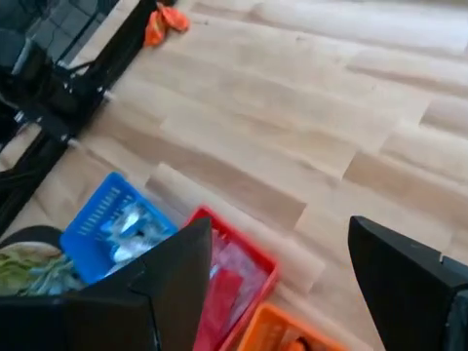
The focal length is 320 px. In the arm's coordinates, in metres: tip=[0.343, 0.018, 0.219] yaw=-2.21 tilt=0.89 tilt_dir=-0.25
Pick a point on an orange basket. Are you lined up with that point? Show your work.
Orange basket: at (275, 328)
Going straight down, the gripper lands at: (369, 290)
Offset right in the image ≈ -0.084 m
Offset up in the image ≈ -0.033 m
Image right, in the arm's axes = (cos(yaw), sin(yaw)) = (cos(-2.21), sin(-2.21)) = (-0.597, -0.803)
Image up, in the arm's axes = (-sin(yaw), cos(yaw)) = (0.803, -0.597)
Move = offset right × image right + offset up × image up = -0.084 × (-0.597, -0.803) + (-0.033) × (0.803, -0.597) = (0.024, 0.087) m
New position = tip + move = (0.343, 0.018) + (0.024, 0.087) = (0.367, 0.105) m
Length of the move = √(0.024² + 0.087²) = 0.090 m
Lined up (within 0.02 m)? 0.090 ≥ 0.02, so no
